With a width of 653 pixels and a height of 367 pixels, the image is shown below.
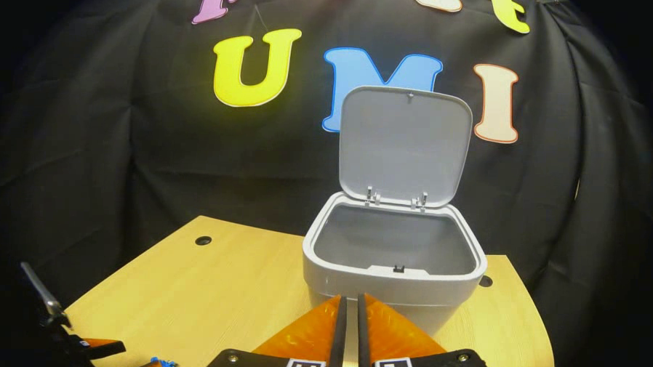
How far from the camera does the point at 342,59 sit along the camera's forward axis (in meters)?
0.577

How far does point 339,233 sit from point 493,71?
27.10 inches

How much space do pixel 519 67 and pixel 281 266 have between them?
3.261ft

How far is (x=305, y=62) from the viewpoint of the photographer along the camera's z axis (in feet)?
1.963

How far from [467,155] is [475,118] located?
131 mm

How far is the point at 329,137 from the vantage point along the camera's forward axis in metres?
0.654

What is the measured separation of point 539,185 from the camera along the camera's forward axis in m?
0.549

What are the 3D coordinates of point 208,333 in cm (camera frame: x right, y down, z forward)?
(-24.3, 31.6, 31.5)

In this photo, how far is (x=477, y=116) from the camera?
1.807ft

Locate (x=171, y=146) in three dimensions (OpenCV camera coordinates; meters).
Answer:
(-0.576, -0.162, 0.712)

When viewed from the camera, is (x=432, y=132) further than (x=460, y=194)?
No

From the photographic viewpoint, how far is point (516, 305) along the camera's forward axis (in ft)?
1.211

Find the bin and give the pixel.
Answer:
(396, 272)

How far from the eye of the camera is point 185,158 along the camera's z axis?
73.0 cm

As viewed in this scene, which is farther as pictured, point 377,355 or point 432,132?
point 432,132

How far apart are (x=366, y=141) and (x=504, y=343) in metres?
0.554

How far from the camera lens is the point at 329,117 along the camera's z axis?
2.091 ft
